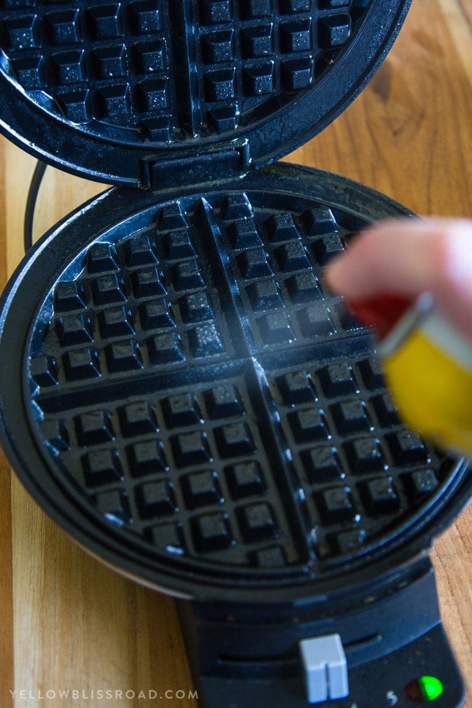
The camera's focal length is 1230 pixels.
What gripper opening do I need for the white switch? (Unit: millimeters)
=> about 17 millimetres
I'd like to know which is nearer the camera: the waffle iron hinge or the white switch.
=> the white switch
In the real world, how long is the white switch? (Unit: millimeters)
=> about 24 millimetres
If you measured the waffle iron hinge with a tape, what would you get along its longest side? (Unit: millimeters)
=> about 52 millimetres
